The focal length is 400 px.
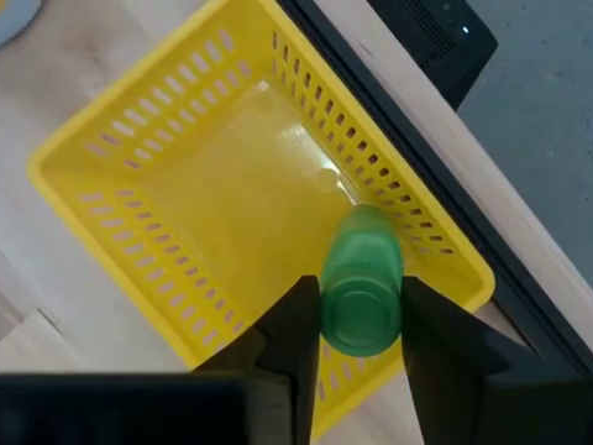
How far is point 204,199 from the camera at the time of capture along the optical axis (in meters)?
0.21

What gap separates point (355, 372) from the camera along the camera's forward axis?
0.16 m

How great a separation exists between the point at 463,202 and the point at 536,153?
100.3 centimetres

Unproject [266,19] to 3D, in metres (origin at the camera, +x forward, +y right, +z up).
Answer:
(0.155, -0.011, 0.078)

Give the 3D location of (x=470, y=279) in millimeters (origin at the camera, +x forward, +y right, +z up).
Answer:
(155, 69, -23)

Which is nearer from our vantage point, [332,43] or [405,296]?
[405,296]

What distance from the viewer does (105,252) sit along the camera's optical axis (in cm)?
15.6

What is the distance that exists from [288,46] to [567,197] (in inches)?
44.14

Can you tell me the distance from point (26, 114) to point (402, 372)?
23.5cm

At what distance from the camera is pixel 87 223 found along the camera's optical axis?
0.523 feet

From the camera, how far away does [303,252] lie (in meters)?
0.20

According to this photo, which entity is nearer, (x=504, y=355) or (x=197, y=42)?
(x=504, y=355)

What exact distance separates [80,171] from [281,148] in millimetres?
89

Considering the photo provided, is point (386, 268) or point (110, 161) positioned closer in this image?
point (386, 268)

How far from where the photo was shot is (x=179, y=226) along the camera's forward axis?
8.17 inches

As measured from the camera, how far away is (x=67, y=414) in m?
0.04

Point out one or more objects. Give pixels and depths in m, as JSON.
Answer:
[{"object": "small green bottle", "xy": [361, 283], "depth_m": 0.094}, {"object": "yellow basket", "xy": [148, 211], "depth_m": 0.202}]

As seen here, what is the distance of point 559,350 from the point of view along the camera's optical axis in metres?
0.19
